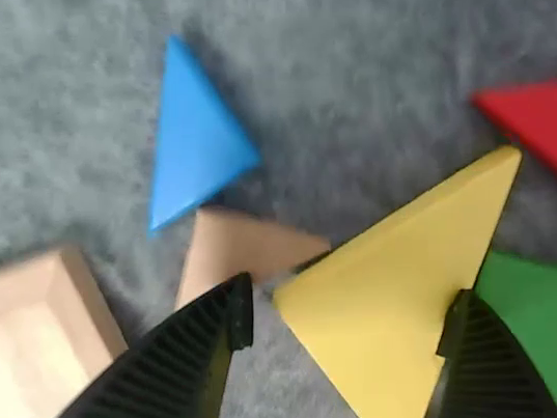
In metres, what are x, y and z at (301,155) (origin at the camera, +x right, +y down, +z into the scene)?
(0.006, -0.014, 0.119)

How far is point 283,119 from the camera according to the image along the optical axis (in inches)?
4.58

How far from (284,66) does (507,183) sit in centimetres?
5.8

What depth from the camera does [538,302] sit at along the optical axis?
0.12 meters

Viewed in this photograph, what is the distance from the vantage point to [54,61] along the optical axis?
0.12m

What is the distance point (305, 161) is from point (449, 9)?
0.154 feet

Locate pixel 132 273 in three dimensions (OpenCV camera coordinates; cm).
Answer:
(-4.1, 1.8, 13.1)

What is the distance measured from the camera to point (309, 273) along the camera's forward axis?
0.12 m

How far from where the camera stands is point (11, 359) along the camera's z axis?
136 mm

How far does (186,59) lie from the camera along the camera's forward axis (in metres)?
0.10

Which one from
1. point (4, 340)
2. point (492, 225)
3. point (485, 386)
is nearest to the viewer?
point (485, 386)

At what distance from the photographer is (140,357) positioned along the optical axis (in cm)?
9.2

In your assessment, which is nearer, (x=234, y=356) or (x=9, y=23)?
(x=9, y=23)

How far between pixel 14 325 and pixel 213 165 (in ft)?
0.25

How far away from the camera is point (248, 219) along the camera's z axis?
4.69 inches

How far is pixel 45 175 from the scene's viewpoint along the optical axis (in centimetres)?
12.5

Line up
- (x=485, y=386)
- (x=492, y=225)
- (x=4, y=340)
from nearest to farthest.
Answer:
1. (x=485, y=386)
2. (x=492, y=225)
3. (x=4, y=340)

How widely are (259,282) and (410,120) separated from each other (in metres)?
0.06

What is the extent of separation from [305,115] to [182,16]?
0.122 ft

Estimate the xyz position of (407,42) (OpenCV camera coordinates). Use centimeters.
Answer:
(2.9, -3.8, 10.9)

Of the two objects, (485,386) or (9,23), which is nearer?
(485,386)

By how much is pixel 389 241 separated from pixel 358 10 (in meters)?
0.05
